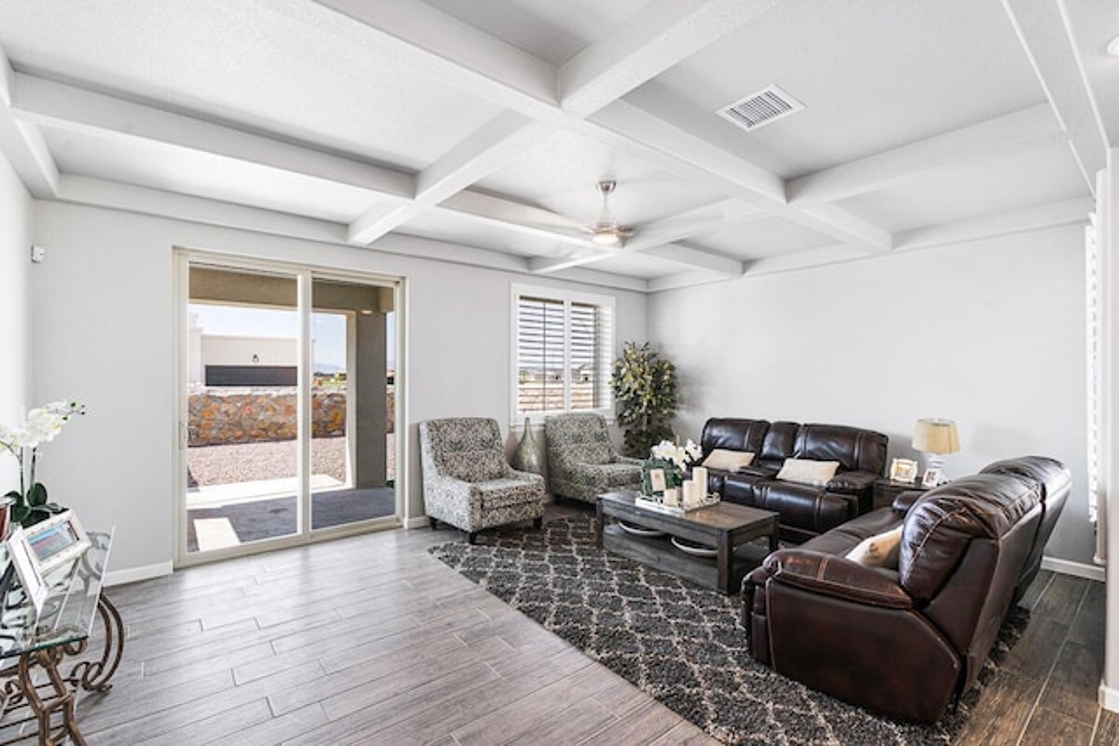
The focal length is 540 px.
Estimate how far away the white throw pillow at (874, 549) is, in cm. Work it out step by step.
Opposite edges: (845, 556), (898, 556)
True size ≈ 24.7 cm
Apparent size = 898 - 845 = 53 px
Distance = focal length · true size / apparent size = 540 · 24.7 / 53 = 251.7 cm
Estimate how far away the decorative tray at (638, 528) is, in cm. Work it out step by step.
Opposite edges: (617, 522), (664, 535)
True size ≈ 39.2 cm
Apparent size = √((664 - 617)² + (535 - 522)²) = 49 px
Distance = focal length · true size / apparent size = 540 · 39.2 / 49 = 432.0 cm
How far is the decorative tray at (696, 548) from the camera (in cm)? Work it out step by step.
Opposite edges: (670, 542), (717, 554)
True size ≈ 35.7 cm
Apparent size = √((717 - 670)² + (554 - 542)²) = 49 px
Distance = focal length · true size / apparent size = 540 · 35.7 / 49 = 393.4 cm
